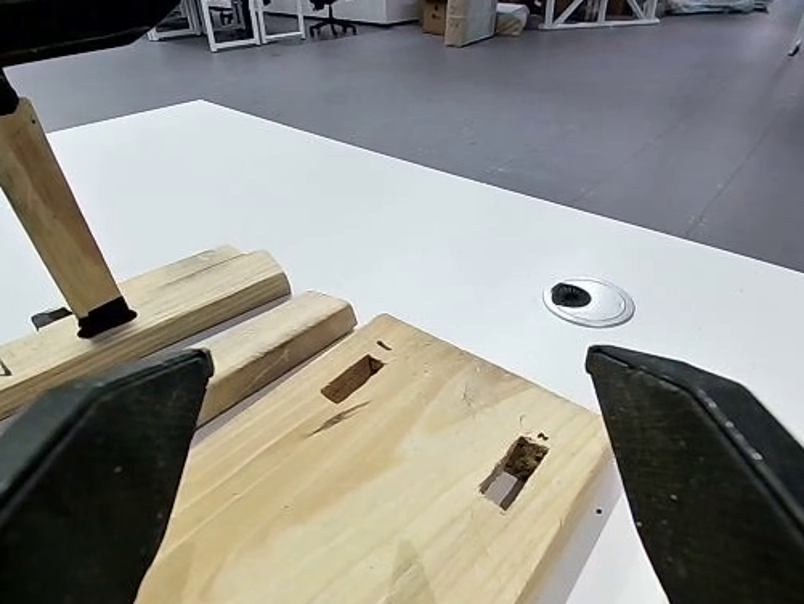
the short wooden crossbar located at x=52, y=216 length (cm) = 11
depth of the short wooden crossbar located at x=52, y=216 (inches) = 9
